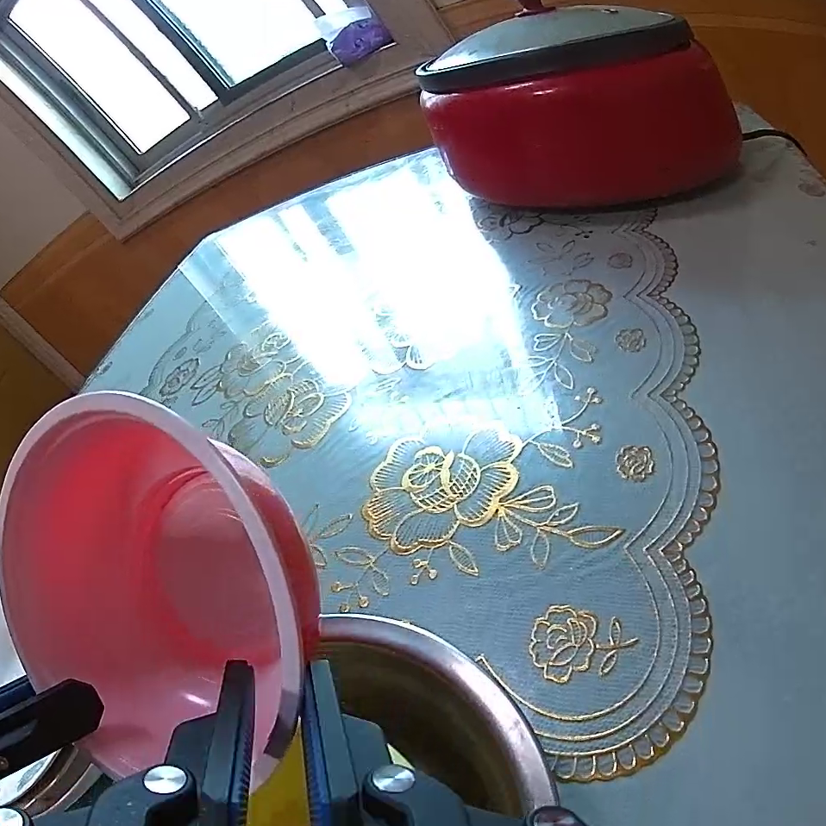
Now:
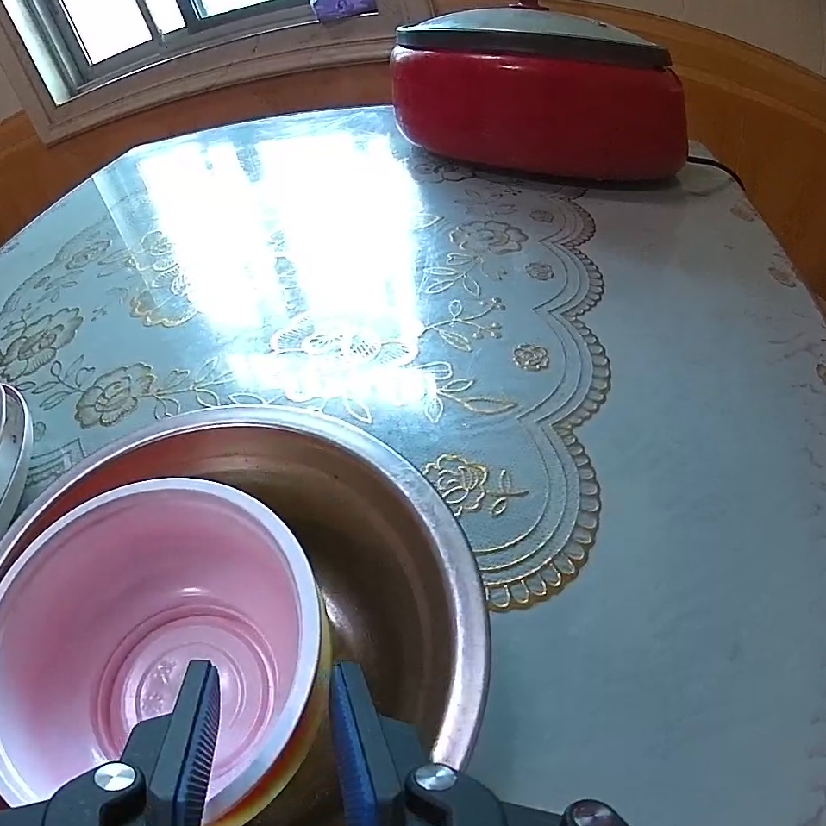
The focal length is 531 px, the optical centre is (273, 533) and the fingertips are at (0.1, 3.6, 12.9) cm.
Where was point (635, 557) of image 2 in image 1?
[747, 701]
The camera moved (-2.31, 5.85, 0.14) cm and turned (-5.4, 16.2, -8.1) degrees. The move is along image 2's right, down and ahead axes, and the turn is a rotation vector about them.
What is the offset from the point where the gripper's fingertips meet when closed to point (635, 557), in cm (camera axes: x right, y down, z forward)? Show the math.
Match in image 1: (747, 701)
Lens distortion: too large to triangulate
Estimated depth ≈ 17.6 cm
Right of the camera ≈ 14.5 cm
Down from the camera ≈ 0.9 cm
From the fingertips = (right, down, depth) − fingertips = (14.5, 0.9, 17.6) − (0.1, 3.6, 12.9) = (14.4, -2.7, 4.7) cm
Between the fingers? no
